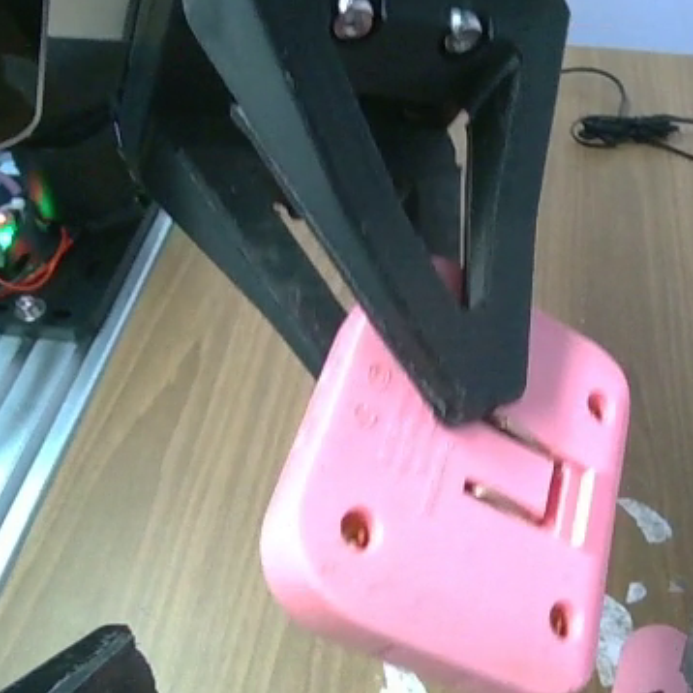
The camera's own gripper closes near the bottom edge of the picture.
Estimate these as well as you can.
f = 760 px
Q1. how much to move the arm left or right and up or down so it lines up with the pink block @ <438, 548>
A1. 0.3 centimetres right; 0.4 centimetres up

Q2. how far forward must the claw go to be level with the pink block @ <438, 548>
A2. 1.9 centimetres

